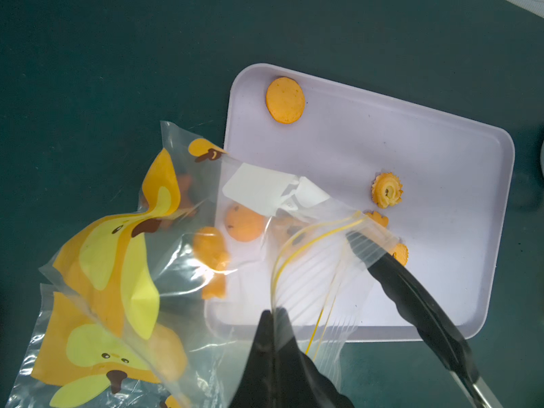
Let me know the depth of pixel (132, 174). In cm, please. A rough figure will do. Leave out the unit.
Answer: 22
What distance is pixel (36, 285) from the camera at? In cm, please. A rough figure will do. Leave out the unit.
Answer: 21
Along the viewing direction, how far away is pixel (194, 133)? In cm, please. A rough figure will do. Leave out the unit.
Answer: 22
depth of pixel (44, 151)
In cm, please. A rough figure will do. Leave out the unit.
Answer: 20
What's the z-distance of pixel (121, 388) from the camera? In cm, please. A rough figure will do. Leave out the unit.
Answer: 23
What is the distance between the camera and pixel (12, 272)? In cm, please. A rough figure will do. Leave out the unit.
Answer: 20
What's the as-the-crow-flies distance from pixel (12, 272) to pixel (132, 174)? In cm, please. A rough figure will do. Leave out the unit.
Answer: 13
